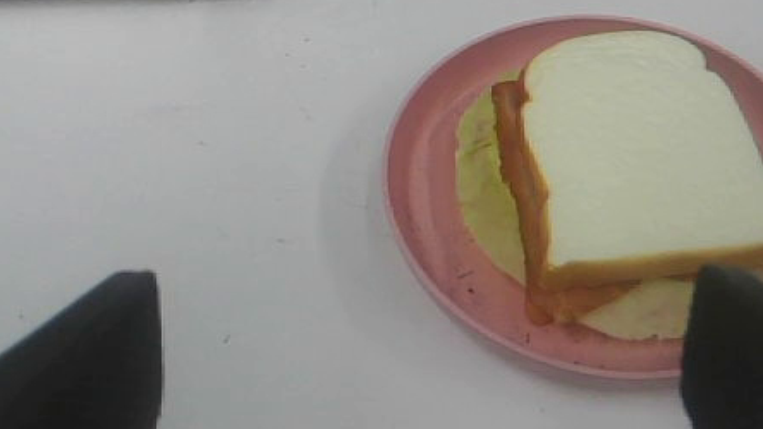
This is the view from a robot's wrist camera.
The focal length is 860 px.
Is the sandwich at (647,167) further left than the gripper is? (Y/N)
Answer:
N.
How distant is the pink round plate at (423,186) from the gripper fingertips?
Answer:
0.310 m.
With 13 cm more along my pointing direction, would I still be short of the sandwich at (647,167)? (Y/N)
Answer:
Y.
